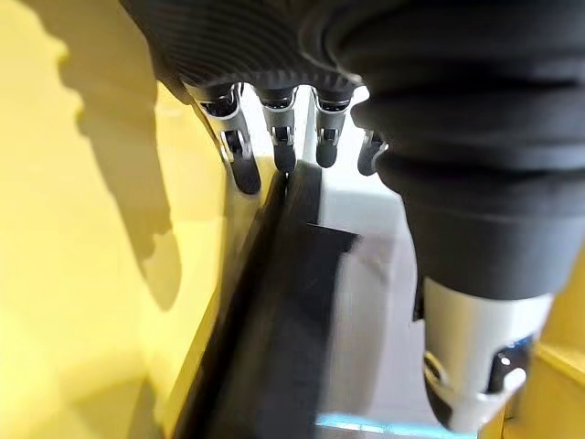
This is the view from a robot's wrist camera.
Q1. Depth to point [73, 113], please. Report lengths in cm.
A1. 6.0

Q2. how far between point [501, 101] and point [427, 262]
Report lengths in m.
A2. 0.034

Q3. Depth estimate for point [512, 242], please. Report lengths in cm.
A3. 5.2

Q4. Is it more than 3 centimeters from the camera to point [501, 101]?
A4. Yep.

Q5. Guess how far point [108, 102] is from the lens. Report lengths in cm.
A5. 6.9

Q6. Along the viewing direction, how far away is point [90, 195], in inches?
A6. 2.6

